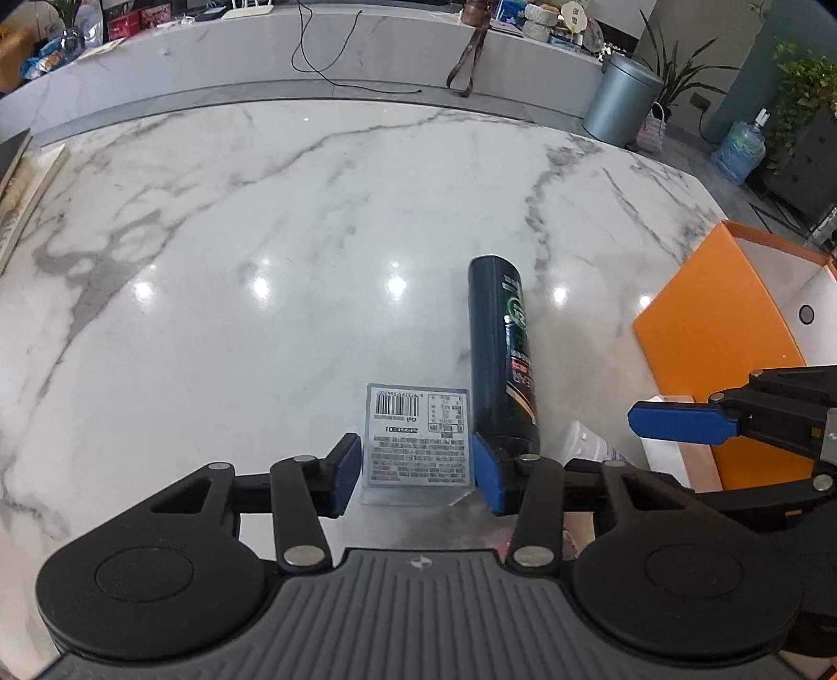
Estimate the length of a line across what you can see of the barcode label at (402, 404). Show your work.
Actual size ≈ 1.7 cm
Edge pixels: (375, 403), (418, 405)
Apparent size = √((418 - 375)² + (405 - 403)²) = 43 px
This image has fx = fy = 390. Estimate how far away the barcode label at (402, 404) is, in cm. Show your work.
Distance = focal length × actual size / apparent size = 390 × 1.7 / 43 = 15.4 cm
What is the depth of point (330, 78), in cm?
128.3
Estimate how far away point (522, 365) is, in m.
0.203
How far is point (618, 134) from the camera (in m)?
1.364
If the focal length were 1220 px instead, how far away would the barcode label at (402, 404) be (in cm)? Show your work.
Distance = focal length × actual size / apparent size = 1220 × 1.7 / 43 = 48.2 cm
